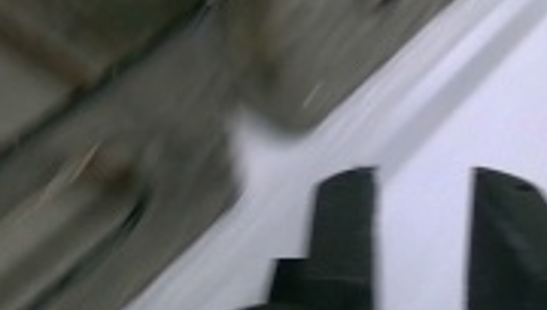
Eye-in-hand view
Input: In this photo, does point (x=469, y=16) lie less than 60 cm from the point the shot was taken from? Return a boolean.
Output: True
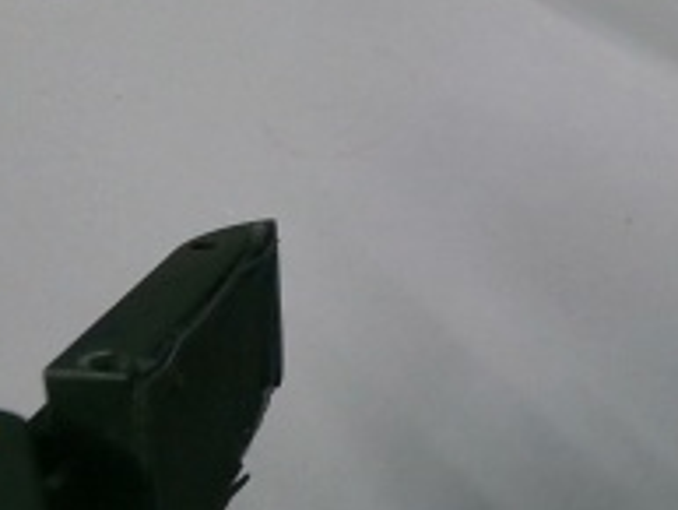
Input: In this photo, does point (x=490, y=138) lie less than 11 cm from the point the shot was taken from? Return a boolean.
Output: False
